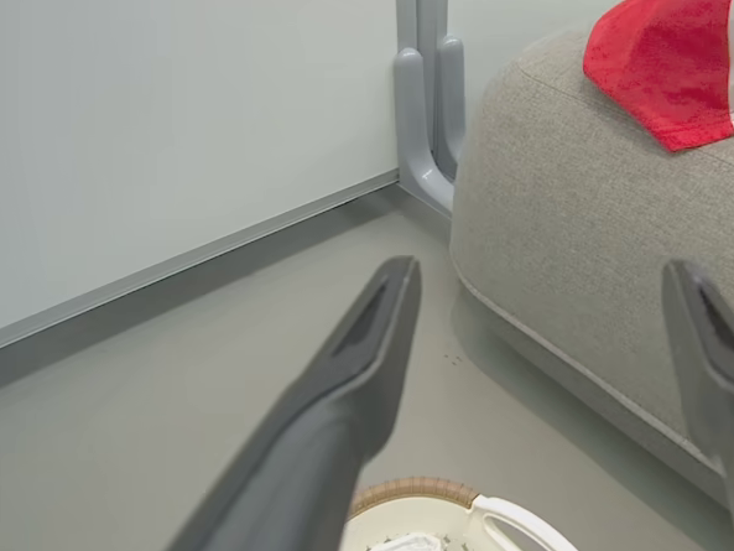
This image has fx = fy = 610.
I need to know which of the spot at pixel (526, 490) and the spot at pixel (217, 401) is farther from the camera. Tell me briefly. The spot at pixel (217, 401) is the more distant one.
Tell me how far into the scene the spot at pixel (432, 494) sits, measured from the camera. Tell me briefly. 41.1 centimetres, roughly.
How far is the spot at pixel (185, 172) from where the picture was taken? Tell me briefly. Somewhere near 69.9 centimetres.
Report the depth value at the spot at pixel (641, 424). Tell me briefly. Maybe 46.9 centimetres.
From this vantage point, how far off is the spot at pixel (367, 140)? Tell me briefly. It's 80.9 centimetres away.
What's the range from the camera to the spot at pixel (389, 360)? Tell me briefly. Roughly 9.9 centimetres from the viewpoint.
